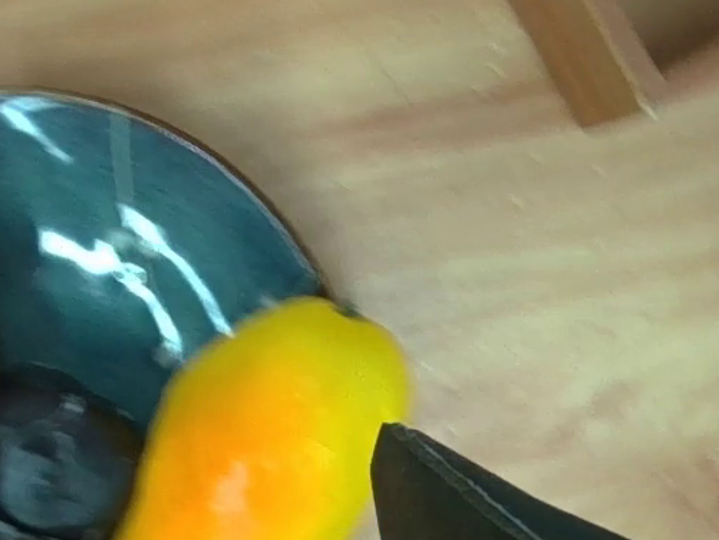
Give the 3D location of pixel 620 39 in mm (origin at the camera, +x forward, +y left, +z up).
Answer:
(261, -63, 57)

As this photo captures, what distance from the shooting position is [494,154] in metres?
0.308

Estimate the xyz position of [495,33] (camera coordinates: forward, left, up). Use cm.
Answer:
(30.6, -3.9, 7.1)

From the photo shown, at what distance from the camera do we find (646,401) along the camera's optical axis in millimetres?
315

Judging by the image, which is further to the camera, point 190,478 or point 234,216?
point 234,216

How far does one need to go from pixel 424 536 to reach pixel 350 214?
184mm

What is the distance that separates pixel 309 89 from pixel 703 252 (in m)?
0.129

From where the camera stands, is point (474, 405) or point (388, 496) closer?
point (388, 496)

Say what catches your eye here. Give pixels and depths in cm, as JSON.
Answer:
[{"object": "blue plate", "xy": [124, 240], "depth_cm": 28.4}, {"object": "yellow-orange fruit", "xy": [248, 477], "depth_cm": 23.2}]

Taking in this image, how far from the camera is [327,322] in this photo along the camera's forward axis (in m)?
0.241

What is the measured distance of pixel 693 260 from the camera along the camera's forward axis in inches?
12.38

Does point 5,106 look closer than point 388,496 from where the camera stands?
No

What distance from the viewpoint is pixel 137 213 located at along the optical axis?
28.0 centimetres

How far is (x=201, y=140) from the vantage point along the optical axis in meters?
0.298

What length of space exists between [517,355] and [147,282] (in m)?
0.118

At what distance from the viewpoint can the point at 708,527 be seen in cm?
31.8

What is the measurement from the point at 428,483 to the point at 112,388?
0.183 m

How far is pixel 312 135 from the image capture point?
301 mm
